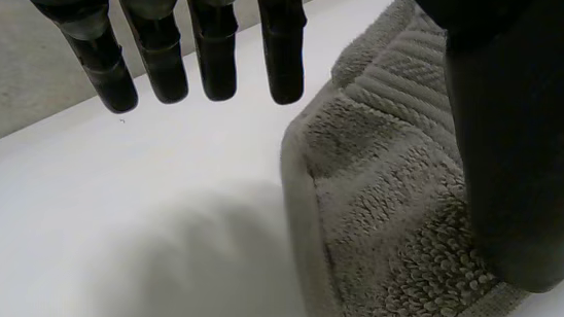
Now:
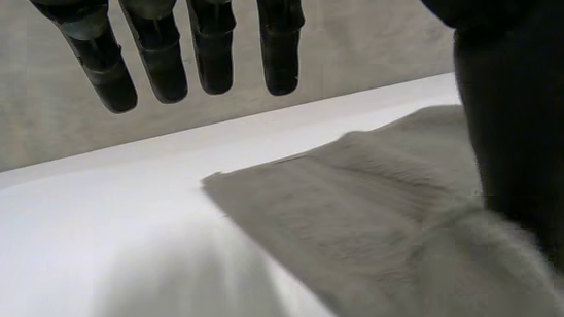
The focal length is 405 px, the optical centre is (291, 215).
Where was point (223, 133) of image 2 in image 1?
[9, 147]
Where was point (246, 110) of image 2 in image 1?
[34, 116]
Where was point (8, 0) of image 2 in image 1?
out of view
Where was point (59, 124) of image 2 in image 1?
out of view
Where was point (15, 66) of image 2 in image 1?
out of view
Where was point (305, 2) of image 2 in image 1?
out of view
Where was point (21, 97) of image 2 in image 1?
out of view
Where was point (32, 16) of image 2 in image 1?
out of view
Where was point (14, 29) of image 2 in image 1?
out of view
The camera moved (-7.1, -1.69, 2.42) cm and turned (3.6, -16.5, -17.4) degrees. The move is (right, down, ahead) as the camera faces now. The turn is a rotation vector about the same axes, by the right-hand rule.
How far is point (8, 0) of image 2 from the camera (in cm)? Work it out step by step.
Same point in image 1: out of view, so can't triangulate
Depth by eye ≈ 51.5 cm
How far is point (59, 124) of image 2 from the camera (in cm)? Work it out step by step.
Same point in image 1: out of view, so can't triangulate
Depth by eye ≈ 58.4 cm
